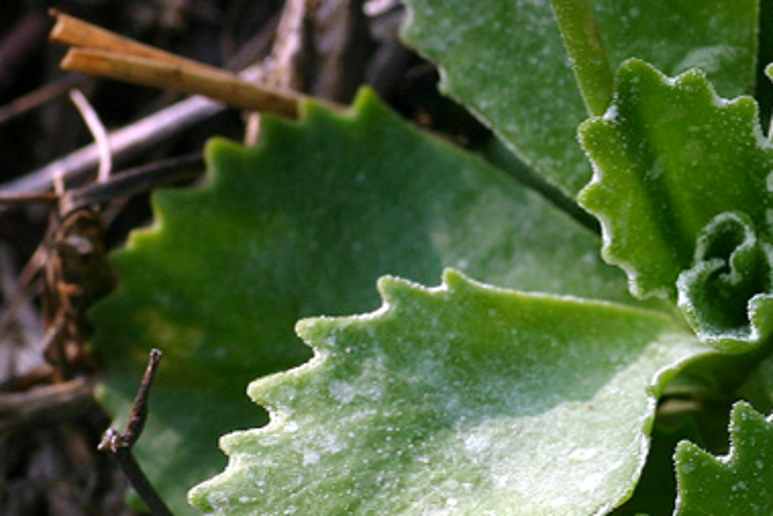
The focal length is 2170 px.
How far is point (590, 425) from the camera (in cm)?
13.1
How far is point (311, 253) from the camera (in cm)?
15.3
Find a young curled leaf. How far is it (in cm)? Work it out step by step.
Location: (690, 202)
Edges: (629, 62), (751, 345)
Size in the image = √((751 − 629)² + (345 − 62)²) = 308 px
Physical size ≈ 1.9 cm
Depth = focal length × physical size / size in the image = 2170 × 1.9 / 308 = 13.4 cm
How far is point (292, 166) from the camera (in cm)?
15.5
